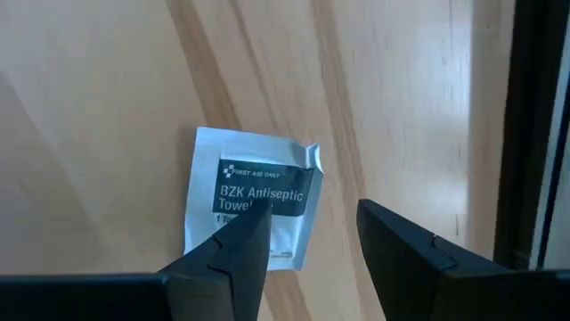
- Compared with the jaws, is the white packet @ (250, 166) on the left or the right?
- Left!
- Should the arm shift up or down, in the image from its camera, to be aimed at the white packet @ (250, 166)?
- Go up to aim at the white packet @ (250, 166).
